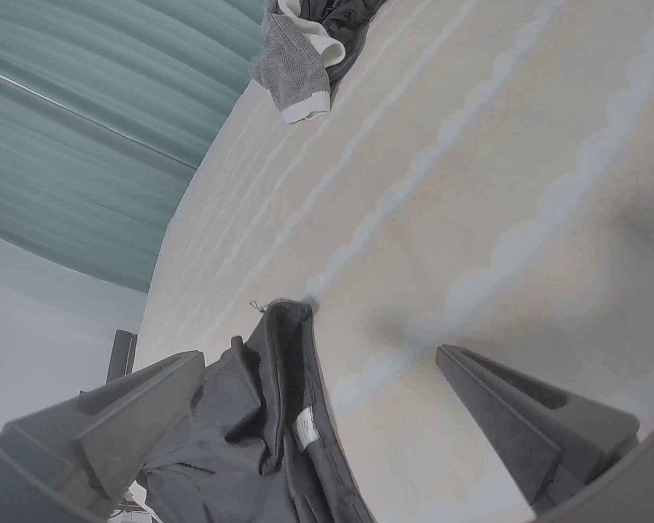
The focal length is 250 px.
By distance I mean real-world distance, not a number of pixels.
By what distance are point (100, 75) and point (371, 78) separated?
176.2cm

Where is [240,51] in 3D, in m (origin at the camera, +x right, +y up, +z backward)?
(-0.475, 1.158, -1.069)

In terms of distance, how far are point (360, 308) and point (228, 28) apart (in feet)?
5.256

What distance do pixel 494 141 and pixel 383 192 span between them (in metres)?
0.076

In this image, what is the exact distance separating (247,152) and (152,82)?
131.3cm

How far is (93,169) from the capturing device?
1298 mm

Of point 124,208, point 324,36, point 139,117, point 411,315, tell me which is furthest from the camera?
point 124,208

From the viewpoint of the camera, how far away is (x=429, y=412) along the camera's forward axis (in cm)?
10.3

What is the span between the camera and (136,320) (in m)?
2.152

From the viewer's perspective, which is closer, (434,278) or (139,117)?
(434,278)

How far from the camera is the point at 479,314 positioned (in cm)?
10.0

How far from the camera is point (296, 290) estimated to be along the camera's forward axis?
0.205 m

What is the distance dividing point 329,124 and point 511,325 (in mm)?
242

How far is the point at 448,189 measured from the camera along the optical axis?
12.7cm

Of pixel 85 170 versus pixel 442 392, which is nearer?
pixel 442 392

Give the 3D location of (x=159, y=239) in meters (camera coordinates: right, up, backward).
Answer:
(-1.435, 0.158, -1.908)

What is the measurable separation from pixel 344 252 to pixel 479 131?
11.4cm

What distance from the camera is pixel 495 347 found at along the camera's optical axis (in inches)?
3.58

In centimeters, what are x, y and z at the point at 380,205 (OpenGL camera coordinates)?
(3.6, 3.6, -16.2)

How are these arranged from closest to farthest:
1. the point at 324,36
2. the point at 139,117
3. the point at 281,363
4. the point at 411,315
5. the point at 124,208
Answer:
the point at 411,315, the point at 281,363, the point at 324,36, the point at 139,117, the point at 124,208

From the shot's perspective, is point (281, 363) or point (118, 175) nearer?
point (281, 363)

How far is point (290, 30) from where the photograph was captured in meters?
0.214

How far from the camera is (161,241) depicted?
1.926 meters
